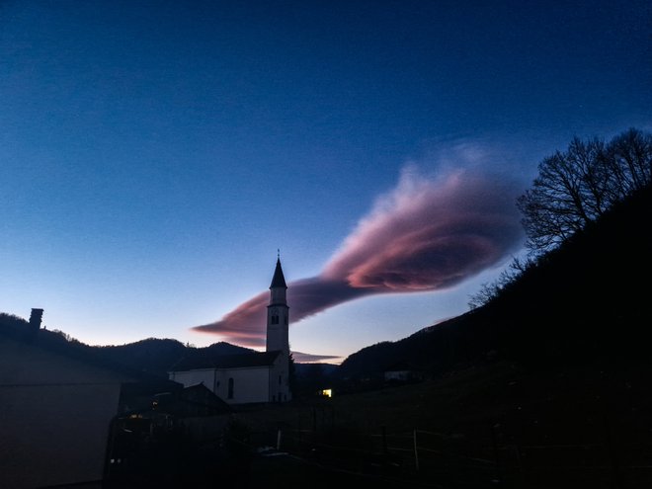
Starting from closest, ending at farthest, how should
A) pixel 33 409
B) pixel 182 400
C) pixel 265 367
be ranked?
pixel 33 409 < pixel 182 400 < pixel 265 367

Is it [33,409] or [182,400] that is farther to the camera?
[182,400]

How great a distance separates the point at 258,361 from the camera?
6159 cm

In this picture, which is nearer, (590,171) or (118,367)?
(118,367)

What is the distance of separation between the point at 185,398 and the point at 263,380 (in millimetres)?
36527

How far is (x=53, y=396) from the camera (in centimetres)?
1057

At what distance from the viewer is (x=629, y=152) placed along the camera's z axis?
27.9 m

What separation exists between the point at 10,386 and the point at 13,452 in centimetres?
170

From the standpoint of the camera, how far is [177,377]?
6475cm

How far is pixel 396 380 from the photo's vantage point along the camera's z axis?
2795 inches

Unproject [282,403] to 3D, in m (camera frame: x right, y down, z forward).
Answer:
(-6.91, 25.00, 57.88)

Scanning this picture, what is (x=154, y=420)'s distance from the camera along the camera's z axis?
2673cm

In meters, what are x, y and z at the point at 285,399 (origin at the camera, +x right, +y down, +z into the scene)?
(-7.03, 26.58, 63.09)

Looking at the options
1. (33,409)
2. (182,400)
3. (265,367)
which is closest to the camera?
(33,409)

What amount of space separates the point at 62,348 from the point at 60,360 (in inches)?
17.0

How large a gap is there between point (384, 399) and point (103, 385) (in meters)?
33.3

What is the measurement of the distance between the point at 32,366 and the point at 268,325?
198 ft

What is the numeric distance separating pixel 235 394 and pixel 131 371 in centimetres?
5434

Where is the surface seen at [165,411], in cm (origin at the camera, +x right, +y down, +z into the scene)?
(-1070, 1112, 2453)

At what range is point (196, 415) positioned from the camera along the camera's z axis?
996 inches

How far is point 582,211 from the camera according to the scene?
2716 centimetres

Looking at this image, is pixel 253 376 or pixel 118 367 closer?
pixel 118 367

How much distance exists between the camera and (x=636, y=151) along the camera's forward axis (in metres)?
27.8
